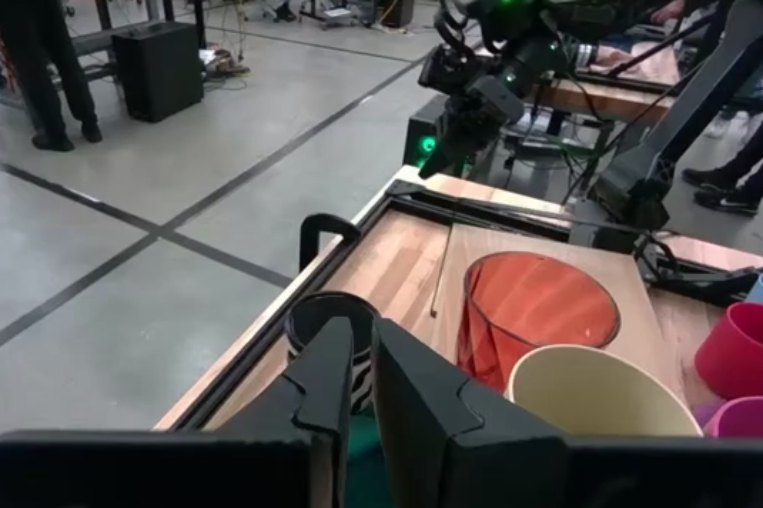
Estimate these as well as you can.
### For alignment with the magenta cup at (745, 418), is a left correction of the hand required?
No.

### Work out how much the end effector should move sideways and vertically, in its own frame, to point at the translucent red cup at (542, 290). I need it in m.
0.14 metres to the right, 0.07 metres down.

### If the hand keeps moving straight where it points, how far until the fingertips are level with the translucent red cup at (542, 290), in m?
0.19 metres.

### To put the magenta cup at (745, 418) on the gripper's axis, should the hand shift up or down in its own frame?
Down.

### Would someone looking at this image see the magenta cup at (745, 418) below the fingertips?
Yes.

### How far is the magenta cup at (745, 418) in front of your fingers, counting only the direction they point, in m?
0.07 metres.

